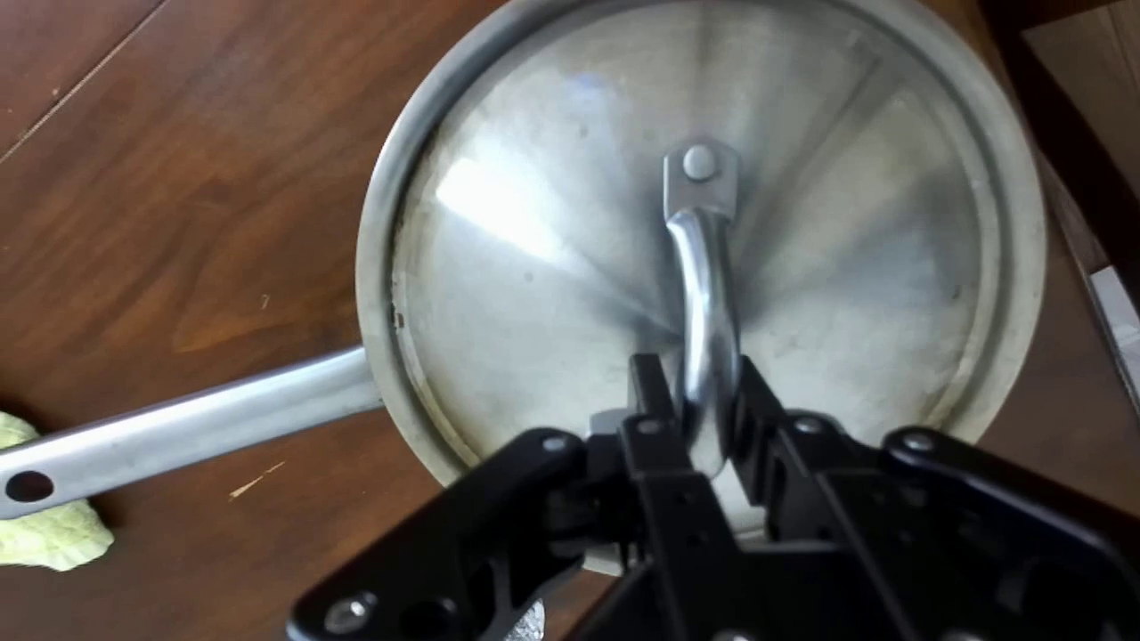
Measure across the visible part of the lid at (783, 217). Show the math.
True span ~ 18.3 cm
Opposite edges: (360, 252), (1039, 196)
Apparent span = sqrt((1039 - 360)**2 + (252 - 196)**2) = 681 px
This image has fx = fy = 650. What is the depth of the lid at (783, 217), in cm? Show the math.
Distance = focal length * true span / apparent span = 650 * 18.3 / 681 = 17.5 cm
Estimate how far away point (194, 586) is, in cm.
38.2
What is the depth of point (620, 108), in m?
0.17
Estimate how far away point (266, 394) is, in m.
0.21
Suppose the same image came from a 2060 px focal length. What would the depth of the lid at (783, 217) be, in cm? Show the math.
Distance = focal length * true span / apparent span = 2060 * 18.3 / 681 = 55.4 cm
